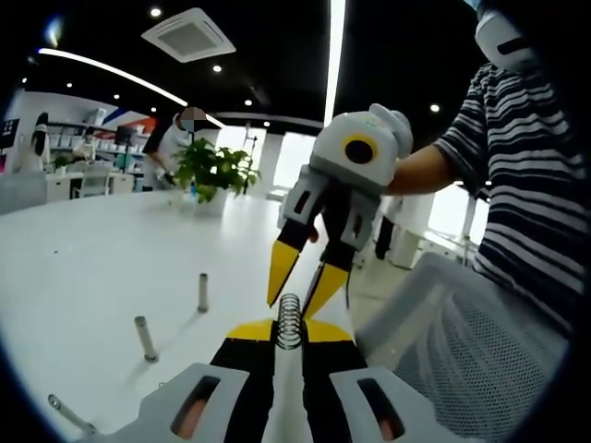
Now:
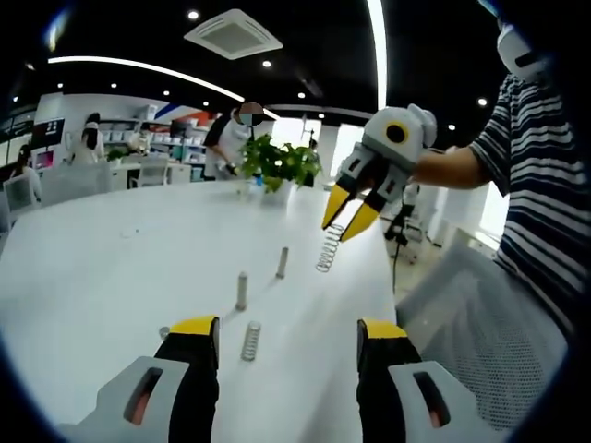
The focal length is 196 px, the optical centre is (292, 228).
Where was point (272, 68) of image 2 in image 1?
[222, 74]
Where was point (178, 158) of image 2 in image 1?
[122, 167]
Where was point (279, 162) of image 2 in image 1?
[214, 169]
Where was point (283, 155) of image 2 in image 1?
[219, 161]
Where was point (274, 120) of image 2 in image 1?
[219, 128]
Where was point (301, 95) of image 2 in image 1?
[248, 102]
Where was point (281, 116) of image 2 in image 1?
[226, 124]
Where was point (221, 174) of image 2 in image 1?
[159, 184]
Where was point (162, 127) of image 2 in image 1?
[109, 134]
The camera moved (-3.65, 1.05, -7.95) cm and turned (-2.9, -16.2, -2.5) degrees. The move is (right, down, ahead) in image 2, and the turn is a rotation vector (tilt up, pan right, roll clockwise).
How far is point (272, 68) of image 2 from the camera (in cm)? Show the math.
Match in image 1: (222, 74)
Lens distortion: too large to triangulate
Estimated depth ≈ 282.0 cm
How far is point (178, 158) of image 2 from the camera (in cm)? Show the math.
Match in image 1: (122, 167)
Lens distortion: too large to triangulate
Estimated depth ≈ 331.4 cm
